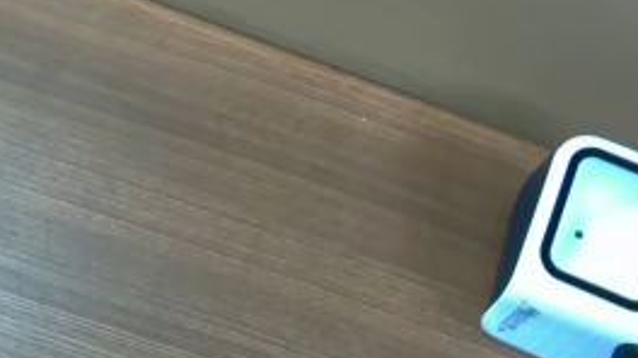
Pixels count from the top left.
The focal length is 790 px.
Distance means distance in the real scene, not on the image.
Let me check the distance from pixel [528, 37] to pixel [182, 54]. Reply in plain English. I'd say 24.2cm.
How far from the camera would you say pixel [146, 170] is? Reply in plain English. Its depth is about 52.7cm.
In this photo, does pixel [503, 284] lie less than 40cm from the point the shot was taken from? nope
